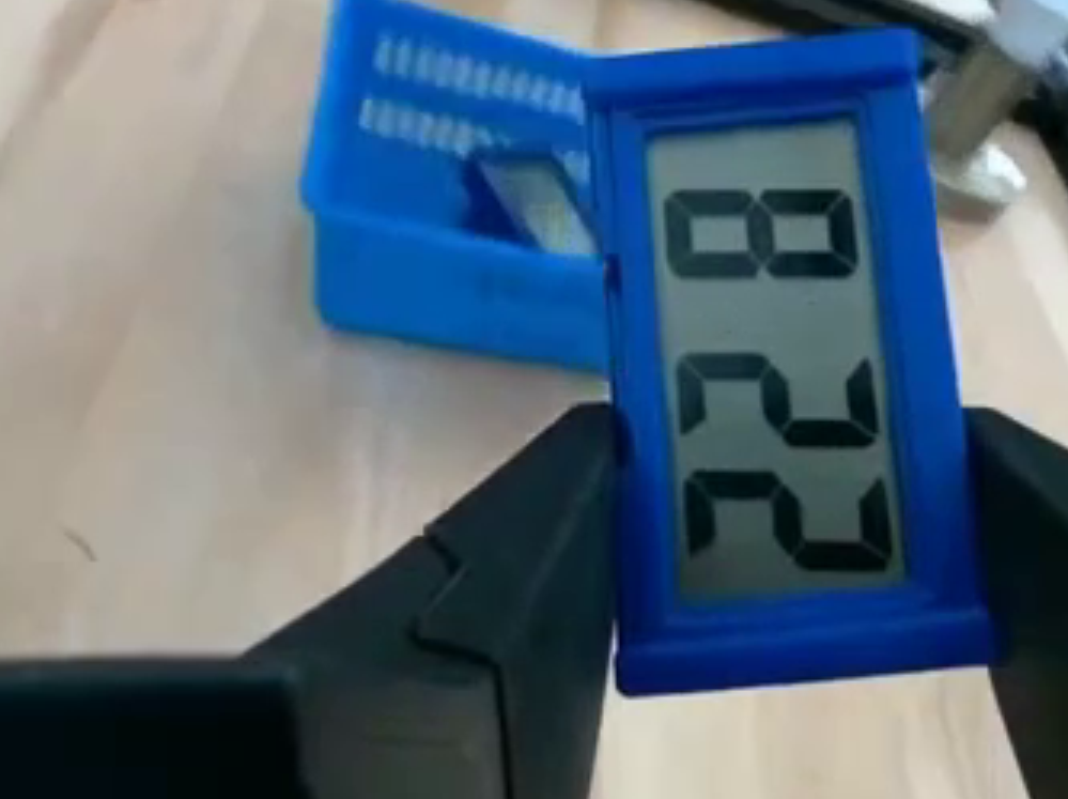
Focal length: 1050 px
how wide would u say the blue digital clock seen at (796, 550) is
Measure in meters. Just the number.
0.032
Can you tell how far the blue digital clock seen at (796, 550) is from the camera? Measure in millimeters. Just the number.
96
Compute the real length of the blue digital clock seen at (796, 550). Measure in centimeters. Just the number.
6.0
